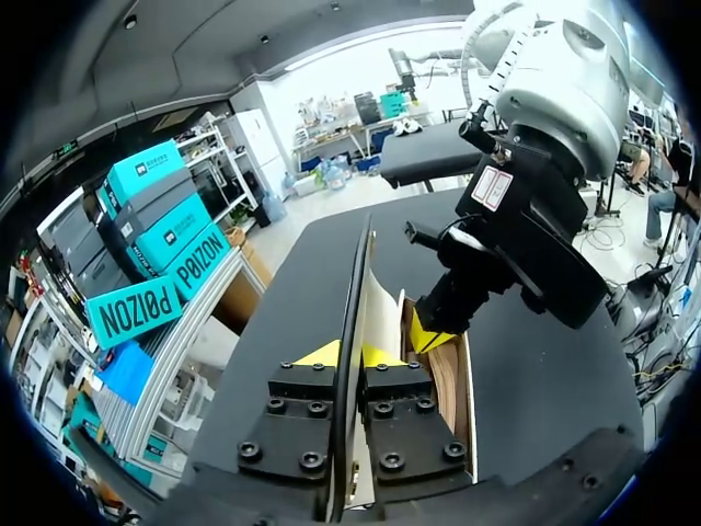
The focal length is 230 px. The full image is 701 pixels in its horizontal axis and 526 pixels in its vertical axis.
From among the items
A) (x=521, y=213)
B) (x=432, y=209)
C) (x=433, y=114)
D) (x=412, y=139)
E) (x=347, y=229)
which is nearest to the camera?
(x=521, y=213)

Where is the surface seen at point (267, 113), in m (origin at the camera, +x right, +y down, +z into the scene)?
(-1.861, -3.351, 4.250)

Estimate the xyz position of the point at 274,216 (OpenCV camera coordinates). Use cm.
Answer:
(-136.3, -81.0, 398.6)

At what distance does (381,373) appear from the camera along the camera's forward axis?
0.083 metres

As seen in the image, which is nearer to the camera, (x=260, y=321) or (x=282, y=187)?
(x=260, y=321)

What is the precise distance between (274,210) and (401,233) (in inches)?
149.35

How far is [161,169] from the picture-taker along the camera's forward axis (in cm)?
66.0

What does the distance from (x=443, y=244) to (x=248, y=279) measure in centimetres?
110.2

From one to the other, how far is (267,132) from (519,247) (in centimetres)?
547.2

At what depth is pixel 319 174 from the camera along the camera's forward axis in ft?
14.282

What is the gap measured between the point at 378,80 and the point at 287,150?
104.40 inches

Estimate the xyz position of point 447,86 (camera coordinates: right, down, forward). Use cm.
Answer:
(200.8, -361.0, 345.1)

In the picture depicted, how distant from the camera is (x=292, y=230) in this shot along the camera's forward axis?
134.24 inches

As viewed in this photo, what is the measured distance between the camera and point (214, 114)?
389.6cm

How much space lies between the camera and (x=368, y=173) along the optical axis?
4.282m

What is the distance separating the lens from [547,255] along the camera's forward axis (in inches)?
3.14

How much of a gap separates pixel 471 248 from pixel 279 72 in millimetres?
6379

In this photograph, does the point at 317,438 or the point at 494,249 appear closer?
the point at 317,438

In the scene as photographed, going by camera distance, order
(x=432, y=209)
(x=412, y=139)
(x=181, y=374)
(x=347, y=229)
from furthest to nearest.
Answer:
(x=412, y=139)
(x=181, y=374)
(x=347, y=229)
(x=432, y=209)

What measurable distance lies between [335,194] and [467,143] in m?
3.170

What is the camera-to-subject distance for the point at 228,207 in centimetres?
333.5

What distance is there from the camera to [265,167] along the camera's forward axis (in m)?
4.166

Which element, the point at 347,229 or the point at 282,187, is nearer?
the point at 347,229
